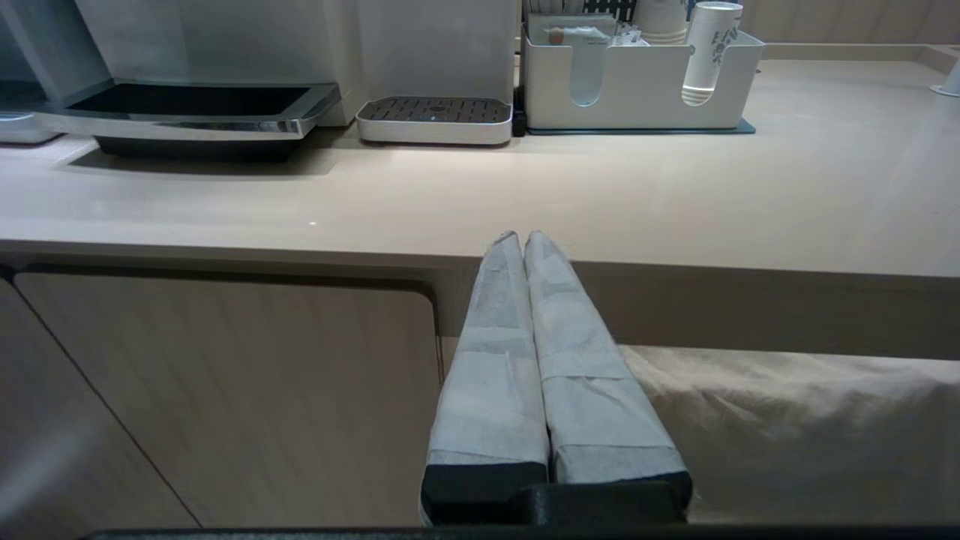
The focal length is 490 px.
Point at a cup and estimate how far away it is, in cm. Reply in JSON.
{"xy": [671, 28], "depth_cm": 58.4}
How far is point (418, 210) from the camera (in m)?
0.461
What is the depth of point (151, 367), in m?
0.520
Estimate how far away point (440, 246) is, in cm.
41.2
